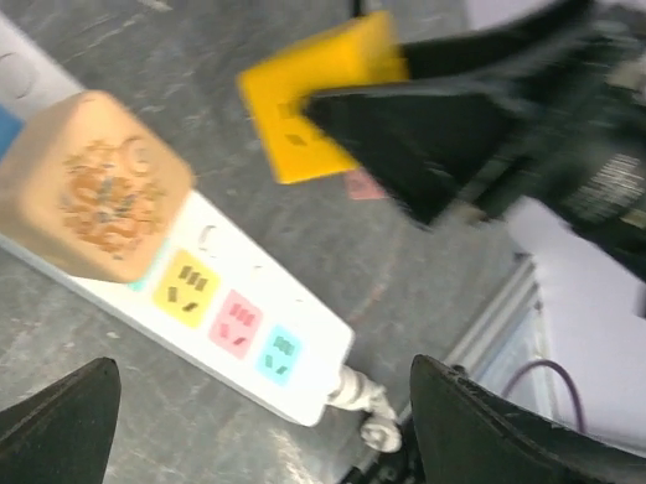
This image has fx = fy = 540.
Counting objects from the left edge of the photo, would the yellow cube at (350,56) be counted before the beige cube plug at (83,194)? No
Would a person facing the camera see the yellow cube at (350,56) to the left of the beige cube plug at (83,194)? Yes
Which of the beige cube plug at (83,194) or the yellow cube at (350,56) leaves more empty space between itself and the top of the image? The beige cube plug
